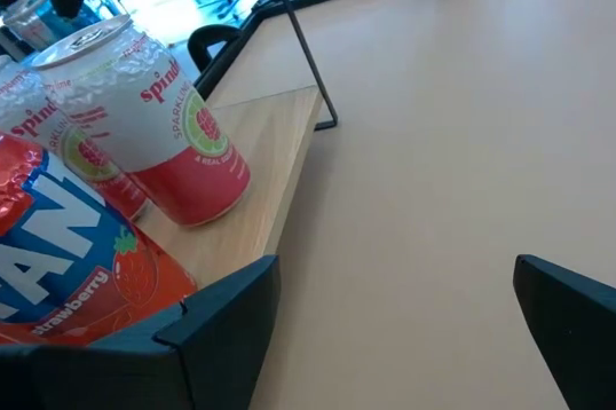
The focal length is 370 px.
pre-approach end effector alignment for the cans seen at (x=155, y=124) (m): left: 0.126 / up: 0.030
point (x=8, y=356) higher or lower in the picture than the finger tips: lower
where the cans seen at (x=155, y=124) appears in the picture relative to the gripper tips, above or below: above
